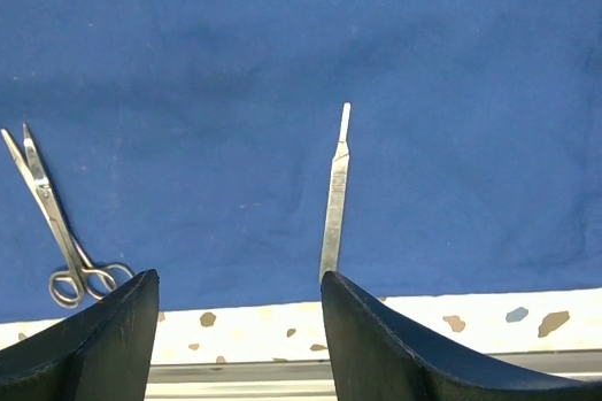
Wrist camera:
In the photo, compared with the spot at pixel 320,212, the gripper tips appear lower.
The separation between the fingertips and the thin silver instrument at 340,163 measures 5.8 inches.
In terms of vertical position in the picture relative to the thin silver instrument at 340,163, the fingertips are further down.
